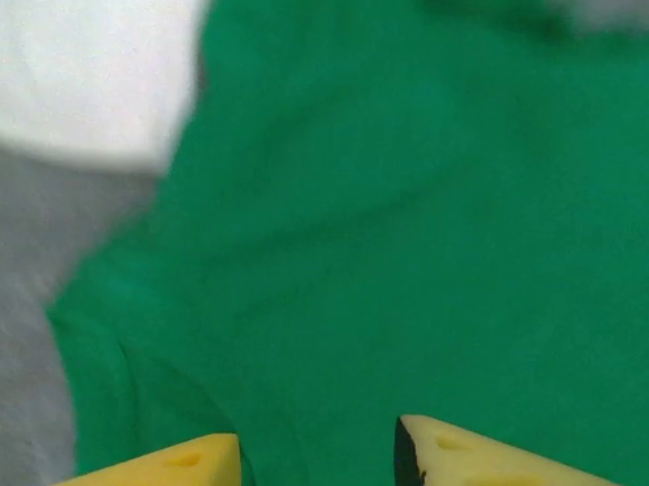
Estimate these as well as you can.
**Question:** Would you say the spot at [429, 473] or the spot at [274, 47] is farther from the camera?
**Answer:** The spot at [274, 47].

**Question:** How far from the camera would you say the spot at [553, 351] is? Roughly is fine.
**Answer:** Approx. 0.22 metres.

**Question:** camera to the spot at [192, 39] distance pls
Roughly is fine.
**Answer:** Approx. 0.22 metres.

**Question:** Could you estimate how far the spot at [357, 110] is from the camera? Roughly is fine.
**Answer:** Approx. 0.23 metres.

**Question:** Next, the distance between the spot at [553, 351] and the spot at [172, 322]. Roughly is fine.
**Answer:** Approx. 0.16 metres.

